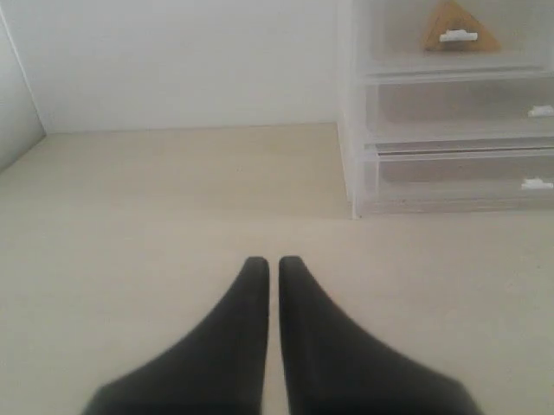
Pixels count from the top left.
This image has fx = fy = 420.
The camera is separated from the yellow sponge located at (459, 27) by 379 mm.
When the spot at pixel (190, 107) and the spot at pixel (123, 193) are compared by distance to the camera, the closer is the spot at pixel (123, 193).
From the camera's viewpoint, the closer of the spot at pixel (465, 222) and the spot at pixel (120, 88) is the spot at pixel (465, 222).
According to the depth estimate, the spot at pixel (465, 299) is 351 mm from the camera.
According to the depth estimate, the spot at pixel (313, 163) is 567 mm from the camera.
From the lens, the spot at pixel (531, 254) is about 392 mm away.
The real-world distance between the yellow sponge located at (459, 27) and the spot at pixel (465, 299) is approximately 235 mm.
